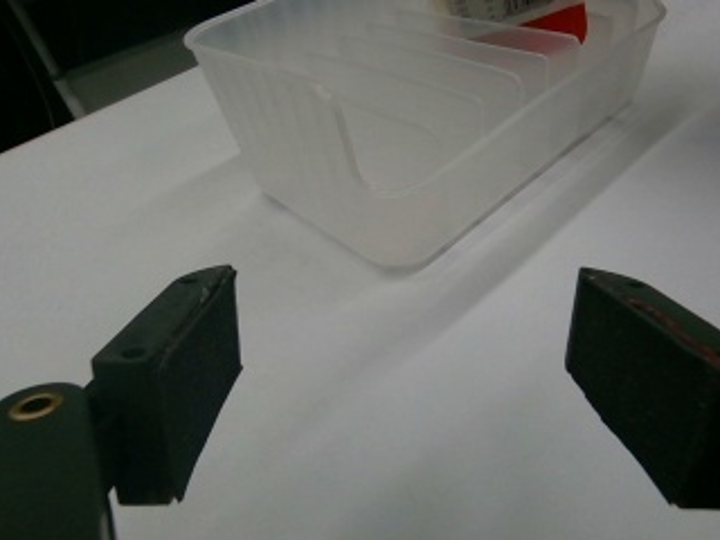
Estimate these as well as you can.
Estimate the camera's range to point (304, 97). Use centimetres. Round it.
18 centimetres

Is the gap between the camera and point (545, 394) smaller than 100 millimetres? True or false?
false

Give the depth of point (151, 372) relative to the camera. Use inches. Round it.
3 inches

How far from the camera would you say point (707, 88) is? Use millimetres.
298 millimetres

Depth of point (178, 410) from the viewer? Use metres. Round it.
0.07 metres

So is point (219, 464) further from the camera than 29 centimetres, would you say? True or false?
false

